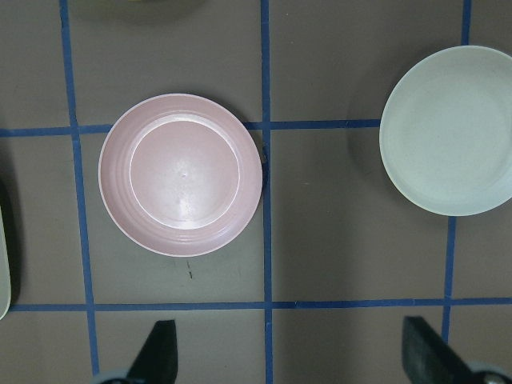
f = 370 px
the pink plate located at x=181, y=174 lateral position vs fingertips = Left by 4 inches
tool tip to the pink plate located at x=181, y=174 along axis = 13 inches
